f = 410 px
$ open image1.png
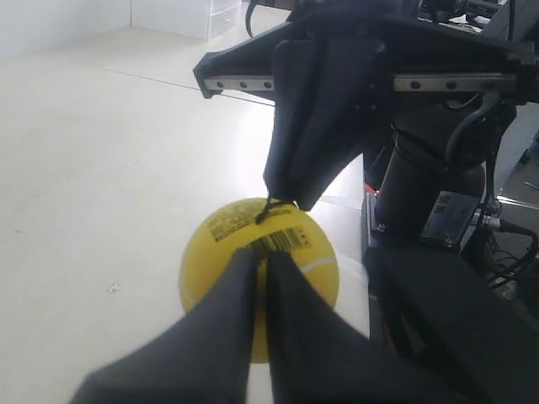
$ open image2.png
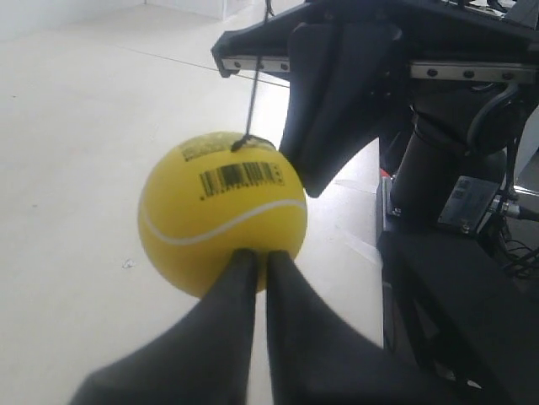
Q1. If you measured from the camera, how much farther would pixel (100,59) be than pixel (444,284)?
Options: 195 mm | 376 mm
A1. 376 mm

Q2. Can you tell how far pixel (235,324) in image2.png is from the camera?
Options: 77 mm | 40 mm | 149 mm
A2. 77 mm

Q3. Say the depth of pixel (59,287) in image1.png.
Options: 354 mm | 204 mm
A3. 354 mm

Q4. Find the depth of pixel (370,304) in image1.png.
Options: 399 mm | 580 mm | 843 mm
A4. 399 mm

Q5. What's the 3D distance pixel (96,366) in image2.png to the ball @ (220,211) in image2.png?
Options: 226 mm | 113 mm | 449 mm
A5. 226 mm

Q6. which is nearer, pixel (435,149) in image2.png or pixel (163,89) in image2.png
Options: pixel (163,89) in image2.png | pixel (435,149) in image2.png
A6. pixel (435,149) in image2.png

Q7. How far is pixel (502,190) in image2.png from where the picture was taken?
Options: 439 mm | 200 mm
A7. 439 mm

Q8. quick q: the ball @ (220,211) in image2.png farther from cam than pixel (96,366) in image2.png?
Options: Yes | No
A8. No

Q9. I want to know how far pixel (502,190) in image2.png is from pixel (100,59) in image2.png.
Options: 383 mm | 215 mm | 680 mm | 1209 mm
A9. 680 mm

